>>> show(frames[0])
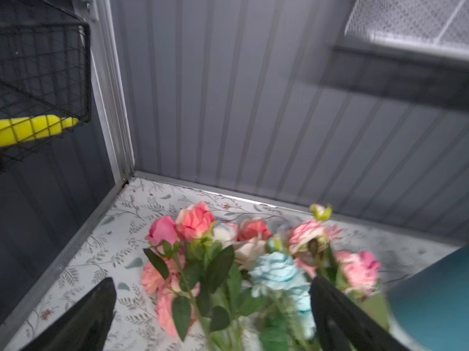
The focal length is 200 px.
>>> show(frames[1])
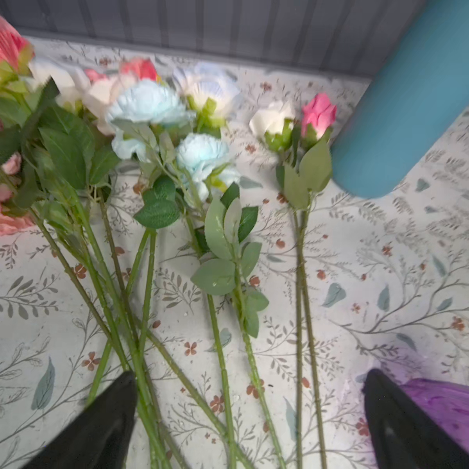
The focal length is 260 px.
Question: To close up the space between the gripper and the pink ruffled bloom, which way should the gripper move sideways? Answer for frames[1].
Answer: right

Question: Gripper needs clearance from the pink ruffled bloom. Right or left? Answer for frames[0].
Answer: left

